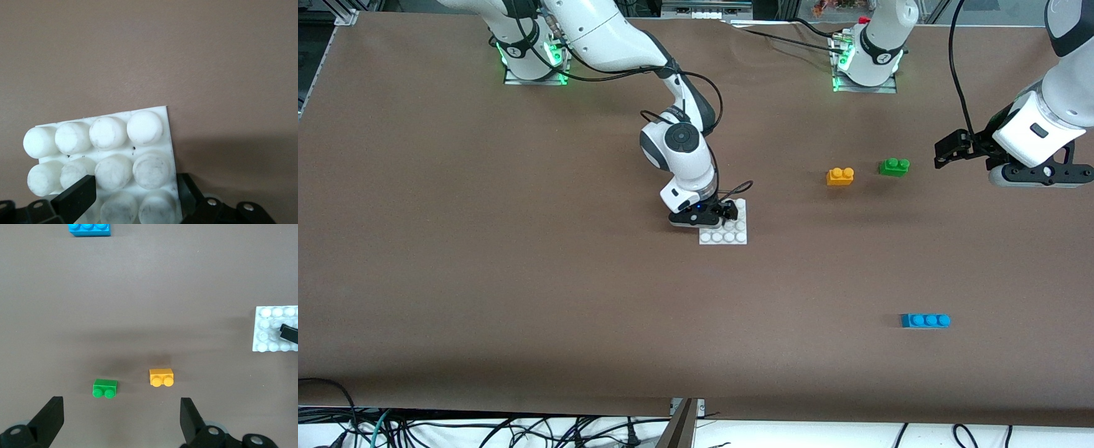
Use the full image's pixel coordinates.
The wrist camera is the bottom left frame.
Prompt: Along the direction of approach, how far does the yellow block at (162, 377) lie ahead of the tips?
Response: approximately 36.0 centimeters

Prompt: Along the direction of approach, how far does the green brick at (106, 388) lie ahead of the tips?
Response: approximately 35.8 centimeters

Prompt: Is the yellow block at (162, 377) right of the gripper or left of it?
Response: right

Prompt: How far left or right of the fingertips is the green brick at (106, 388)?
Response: left by 7.0 centimeters

